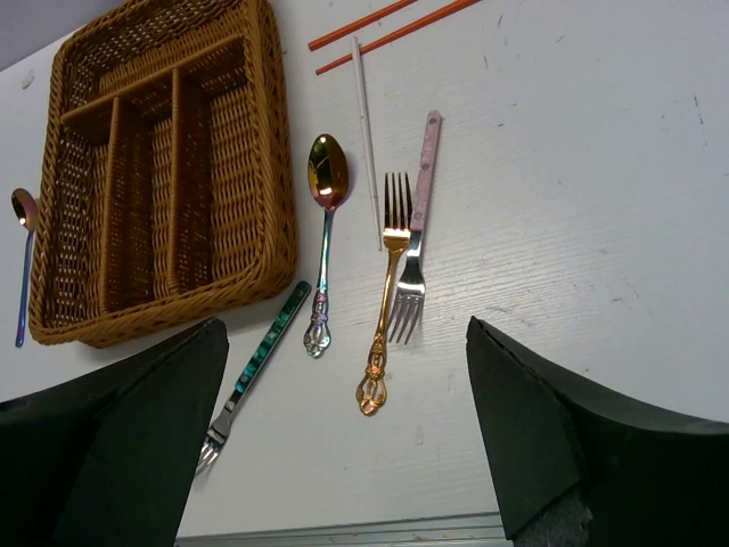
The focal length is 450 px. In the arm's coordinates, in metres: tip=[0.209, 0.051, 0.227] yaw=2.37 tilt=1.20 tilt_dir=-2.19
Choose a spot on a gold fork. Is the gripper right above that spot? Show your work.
Gold fork: at (395, 236)
Where the gripper would land: (461, 376)
Offset right in the image ≈ -0.049 m
Offset up in the image ≈ 0.118 m
Image right, in the arm's axes = (cos(yaw), sin(yaw)) = (cos(2.37), sin(2.37)) = (-0.717, 0.697)
Image up, in the arm's axes = (-sin(yaw), cos(yaw)) = (-0.697, -0.717)
Move = offset right * image right + offset up * image up = -0.049 * (-0.717, 0.697) + 0.118 * (-0.697, -0.717) = (-0.047, -0.119) m
Goal = tip + move = (0.209, 0.051) + (-0.047, -0.119) = (0.162, -0.068) m
Distance to move = sqrt((-0.047)^2 + (-0.119)^2) = 0.128 m
Lined up (within 0.02 m)? 0.128 >= 0.02, so no
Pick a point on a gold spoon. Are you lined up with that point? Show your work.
Gold spoon: at (327, 171)
Where the gripper would land: (461, 376)
Offset right in the image ≈ -0.104 m
Offset up in the image ≈ 0.179 m
Image right, in the arm's axes = (cos(yaw), sin(yaw)) = (cos(2.37), sin(2.37)) = (-0.717, 0.697)
Image up, in the arm's axes = (-sin(yaw), cos(yaw)) = (-0.697, -0.717)
Move = offset right * image right + offset up * image up = -0.104 * (-0.717, 0.697) + 0.179 * (-0.697, -0.717) = (-0.050, -0.201) m
Goal = tip + move = (0.209, 0.051) + (-0.050, -0.201) = (0.159, -0.150) m
Distance to move = sqrt((-0.050)^2 + (-0.201)^2) = 0.207 m
Lined up (within 0.02 m)? 0.207 >= 0.02, so no
